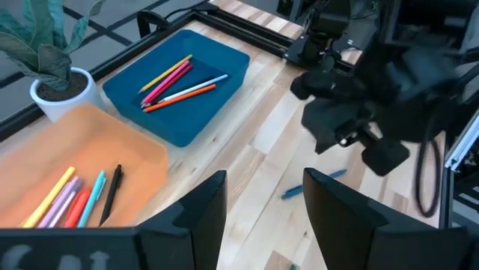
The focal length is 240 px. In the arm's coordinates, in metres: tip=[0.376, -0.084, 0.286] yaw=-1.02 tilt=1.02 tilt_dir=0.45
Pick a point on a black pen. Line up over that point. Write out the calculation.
Black pen: at (118, 173)
Spot straight below the gripper: below the image
Gap right in the image ~ -0.173 m
Gap up in the image ~ 0.147 m
Image right, in the arm's axes = (cos(yaw), sin(yaw)) = (cos(-1.02), sin(-1.02)) = (0.523, -0.852)
Image up, in the arm's axes = (-sin(yaw), cos(yaw)) = (0.852, 0.523)
Move = gap right * image right + gap up * image up = -0.173 * (0.523, -0.852) + 0.147 * (0.852, 0.523) = (0.035, 0.224) m
Target = tip + move = (0.376, -0.084) + (0.035, 0.224) = (0.411, 0.140) m
Length of the move = sqrt(0.035**2 + 0.224**2) = 0.227 m
Lined up before the move (within 0.02 m)? 0.227 >= 0.02, so no
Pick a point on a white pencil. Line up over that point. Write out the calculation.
White pencil: at (167, 98)
Spot straight below the gripper: below the image
Gap right in the image ~ -0.125 m
Gap up in the image ~ 0.326 m
Image right, in the arm's axes = (cos(yaw), sin(yaw)) = (cos(-1.02), sin(-1.02)) = (0.523, -0.852)
Image up, in the arm's axes = (-sin(yaw), cos(yaw)) = (0.852, 0.523)
Move = gap right * image right + gap up * image up = -0.125 * (0.523, -0.852) + 0.326 * (0.852, 0.523) = (0.212, 0.277) m
Target = tip + move = (0.376, -0.084) + (0.212, 0.277) = (0.588, 0.193) m
Length of the move = sqrt(0.212**2 + 0.277**2) = 0.349 m
Lined up before the move (within 0.02 m)? 0.349 >= 0.02, so no
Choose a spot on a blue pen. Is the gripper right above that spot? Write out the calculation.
Blue pen: at (99, 186)
Spot straight below the gripper: below the image
Gap right in the image ~ -0.196 m
Gap up in the image ~ 0.123 m
Image right, in the arm's axes = (cos(yaw), sin(yaw)) = (cos(-1.02), sin(-1.02)) = (0.523, -0.852)
Image up, in the arm's axes = (-sin(yaw), cos(yaw)) = (0.852, 0.523)
Move = gap right * image right + gap up * image up = -0.196 * (0.523, -0.852) + 0.123 * (0.852, 0.523) = (0.002, 0.231) m
Target = tip + move = (0.376, -0.084) + (0.002, 0.231) = (0.378, 0.147) m
Length of the move = sqrt(0.002**2 + 0.231**2) = 0.231 m
Lined up (within 0.02 m)? 0.231 >= 0.02, so no
